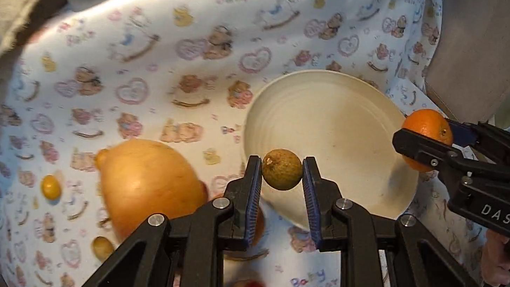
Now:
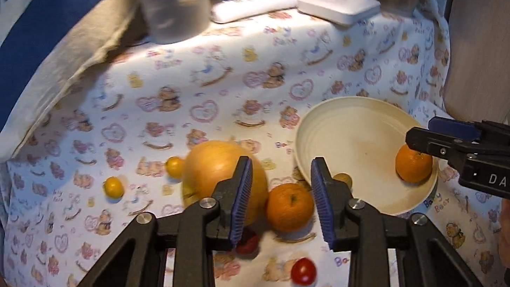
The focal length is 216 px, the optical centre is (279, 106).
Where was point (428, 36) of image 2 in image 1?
[418, 8]
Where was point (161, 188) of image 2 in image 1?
[95, 187]
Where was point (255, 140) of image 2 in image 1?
[197, 124]
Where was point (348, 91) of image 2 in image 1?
[316, 63]
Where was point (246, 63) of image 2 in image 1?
[178, 28]
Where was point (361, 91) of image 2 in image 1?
[332, 63]
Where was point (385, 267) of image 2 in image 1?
on the gripper
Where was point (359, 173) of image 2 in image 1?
[323, 172]
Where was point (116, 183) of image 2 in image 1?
[51, 182]
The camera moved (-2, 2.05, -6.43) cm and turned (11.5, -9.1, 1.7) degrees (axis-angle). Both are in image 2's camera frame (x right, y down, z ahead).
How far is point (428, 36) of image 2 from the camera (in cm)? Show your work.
Match in image 1: (418, 8)
Lens distortion: too large to triangulate
Depth by eye ≈ 32.5 cm
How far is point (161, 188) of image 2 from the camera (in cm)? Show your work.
Match in image 1: (95, 187)
Lens distortion: too large to triangulate
Depth by eye ≈ 22.7 cm
